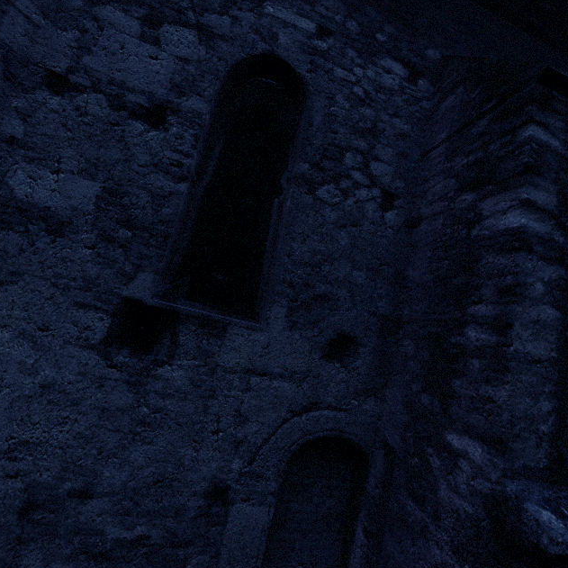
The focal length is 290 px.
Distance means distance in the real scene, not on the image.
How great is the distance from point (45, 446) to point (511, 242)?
12.1 feet

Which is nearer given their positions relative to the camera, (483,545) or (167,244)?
(483,545)

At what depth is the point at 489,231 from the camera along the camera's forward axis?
2.14m

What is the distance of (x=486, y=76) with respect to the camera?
8.22ft

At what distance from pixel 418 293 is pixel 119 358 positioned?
270 centimetres

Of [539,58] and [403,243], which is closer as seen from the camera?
[403,243]

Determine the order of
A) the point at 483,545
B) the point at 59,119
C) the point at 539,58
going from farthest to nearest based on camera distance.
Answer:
the point at 539,58
the point at 59,119
the point at 483,545

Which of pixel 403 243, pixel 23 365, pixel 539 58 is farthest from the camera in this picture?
pixel 539 58

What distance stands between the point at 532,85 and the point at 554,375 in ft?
6.68

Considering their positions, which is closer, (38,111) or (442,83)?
(38,111)

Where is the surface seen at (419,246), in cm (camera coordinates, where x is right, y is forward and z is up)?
(135, 286, 38)

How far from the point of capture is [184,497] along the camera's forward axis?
7.90 ft

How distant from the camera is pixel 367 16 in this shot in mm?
3135

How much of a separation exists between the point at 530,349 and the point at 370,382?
1386mm

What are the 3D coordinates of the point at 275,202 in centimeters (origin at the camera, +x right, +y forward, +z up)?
(-9, 310, 88)

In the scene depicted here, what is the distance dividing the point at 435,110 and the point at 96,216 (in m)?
3.53

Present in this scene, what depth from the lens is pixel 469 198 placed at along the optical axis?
240 cm

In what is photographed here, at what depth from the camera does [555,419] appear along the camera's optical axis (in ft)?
5.94

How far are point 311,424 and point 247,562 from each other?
125cm

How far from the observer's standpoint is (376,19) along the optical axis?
316 cm

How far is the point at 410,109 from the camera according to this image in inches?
126

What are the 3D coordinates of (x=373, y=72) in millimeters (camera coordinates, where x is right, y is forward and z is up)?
(963, 3107, 2284)

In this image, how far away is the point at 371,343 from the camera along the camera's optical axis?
2.90 metres
